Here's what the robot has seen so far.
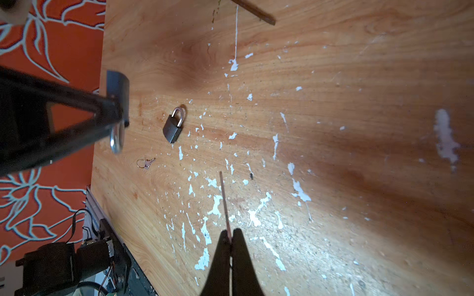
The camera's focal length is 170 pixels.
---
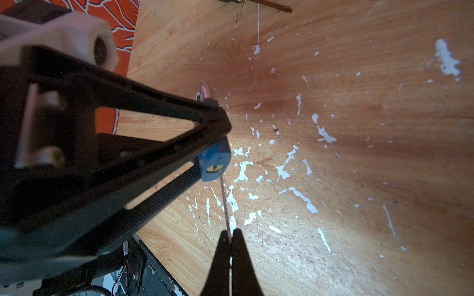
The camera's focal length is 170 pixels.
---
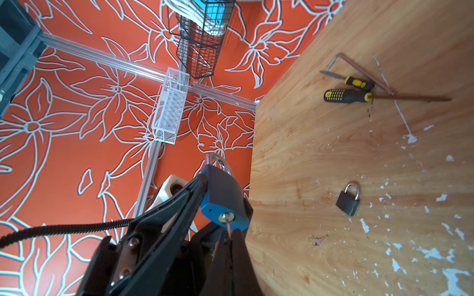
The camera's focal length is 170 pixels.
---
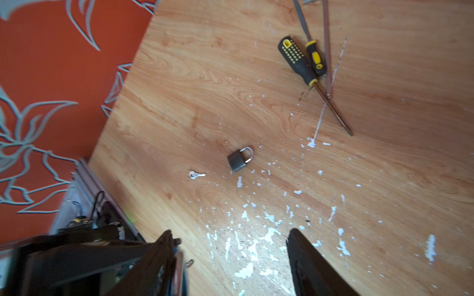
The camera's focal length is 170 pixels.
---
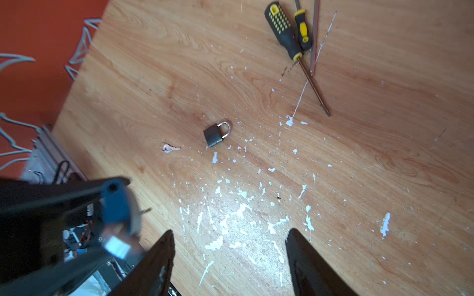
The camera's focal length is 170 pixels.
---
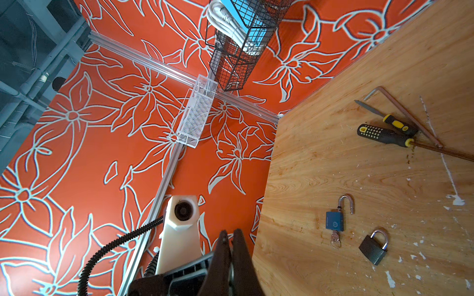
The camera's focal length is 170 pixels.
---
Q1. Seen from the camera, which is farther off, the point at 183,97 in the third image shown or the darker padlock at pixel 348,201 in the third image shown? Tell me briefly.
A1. It would be the point at 183,97 in the third image shown.

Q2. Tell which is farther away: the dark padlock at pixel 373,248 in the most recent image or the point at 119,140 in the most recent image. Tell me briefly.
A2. The more distant is the point at 119,140 in the most recent image.

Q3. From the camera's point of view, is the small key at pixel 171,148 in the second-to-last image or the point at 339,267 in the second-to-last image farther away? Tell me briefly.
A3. I think the small key at pixel 171,148 in the second-to-last image.

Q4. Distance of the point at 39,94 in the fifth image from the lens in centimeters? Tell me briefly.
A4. Around 46.8 cm.

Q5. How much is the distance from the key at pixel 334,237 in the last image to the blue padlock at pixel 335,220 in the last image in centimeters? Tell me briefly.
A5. They're about 3.3 cm apart.

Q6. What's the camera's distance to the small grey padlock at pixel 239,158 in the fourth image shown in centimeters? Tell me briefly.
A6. Close to 30.8 cm.

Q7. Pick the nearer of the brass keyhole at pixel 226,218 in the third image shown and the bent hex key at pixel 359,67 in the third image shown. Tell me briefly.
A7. The brass keyhole is nearer the lens.

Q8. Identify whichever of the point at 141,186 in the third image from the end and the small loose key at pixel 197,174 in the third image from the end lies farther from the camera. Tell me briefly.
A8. That's the point at 141,186 in the third image from the end.

